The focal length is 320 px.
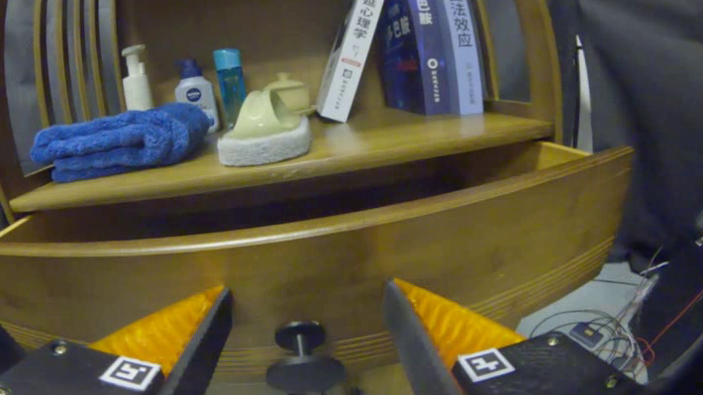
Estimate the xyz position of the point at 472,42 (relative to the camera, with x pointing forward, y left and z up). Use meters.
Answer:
(0.323, -0.151, 0.202)

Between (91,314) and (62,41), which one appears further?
(62,41)

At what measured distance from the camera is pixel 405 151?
23.6 cm

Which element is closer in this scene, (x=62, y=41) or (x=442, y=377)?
(x=442, y=377)

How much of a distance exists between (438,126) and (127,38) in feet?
1.80

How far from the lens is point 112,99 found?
0.39 m

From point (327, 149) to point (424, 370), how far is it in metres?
0.20

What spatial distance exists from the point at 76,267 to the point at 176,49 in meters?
0.49

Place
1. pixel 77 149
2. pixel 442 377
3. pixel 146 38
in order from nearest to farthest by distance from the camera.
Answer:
pixel 442 377 < pixel 77 149 < pixel 146 38

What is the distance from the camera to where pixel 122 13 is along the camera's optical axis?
0.38 m

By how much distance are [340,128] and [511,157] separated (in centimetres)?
19.1

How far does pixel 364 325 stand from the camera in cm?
16.1

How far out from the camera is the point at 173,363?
0.252 feet

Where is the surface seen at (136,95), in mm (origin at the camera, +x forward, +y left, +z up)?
(387, 322, 172)

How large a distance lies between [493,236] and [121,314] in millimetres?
208

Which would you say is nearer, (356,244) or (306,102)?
(356,244)

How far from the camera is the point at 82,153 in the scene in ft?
0.72

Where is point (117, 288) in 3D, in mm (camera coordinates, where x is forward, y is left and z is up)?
(130, 117, -59)

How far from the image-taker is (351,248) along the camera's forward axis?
146mm

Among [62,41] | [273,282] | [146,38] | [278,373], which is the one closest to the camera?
[278,373]

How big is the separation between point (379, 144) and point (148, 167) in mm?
209

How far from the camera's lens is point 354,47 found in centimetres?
35.7

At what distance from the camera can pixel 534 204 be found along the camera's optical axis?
0.535ft
